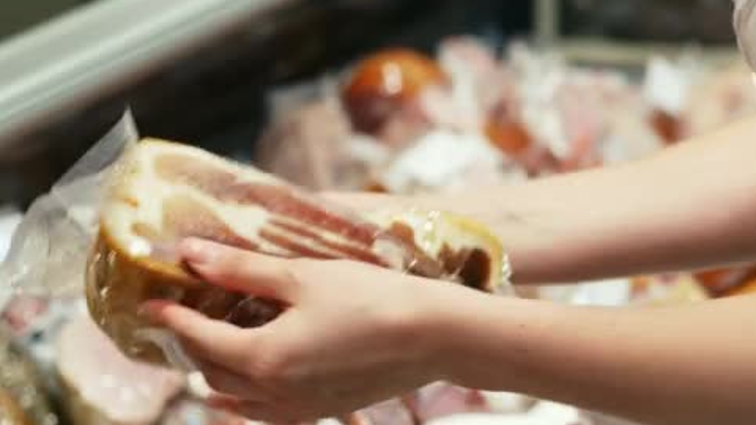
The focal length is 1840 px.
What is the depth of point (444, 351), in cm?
99.3
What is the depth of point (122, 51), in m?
1.447
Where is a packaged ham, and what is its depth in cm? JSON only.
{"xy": [238, 221], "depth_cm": 105.6}
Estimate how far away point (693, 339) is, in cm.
97.9
